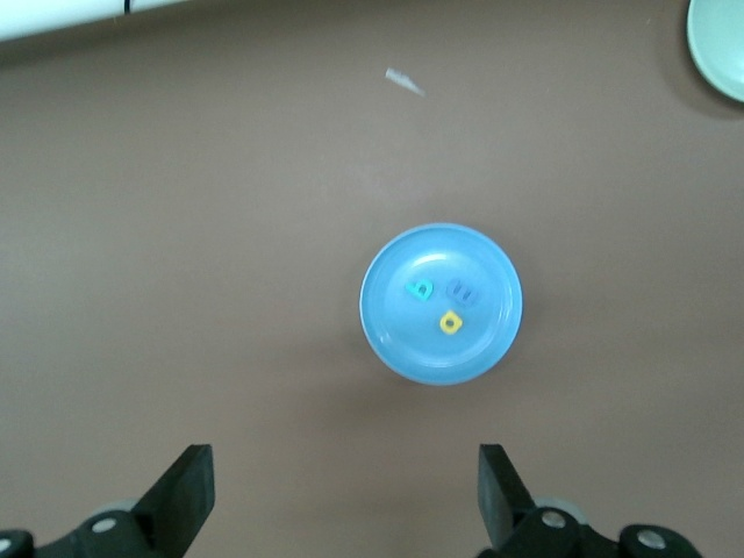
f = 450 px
The blue plate at [440, 299] lies at roughly 57 centimeters from the camera.
The real-world width of the blue plate at [440, 299] is close to 20 centimeters.
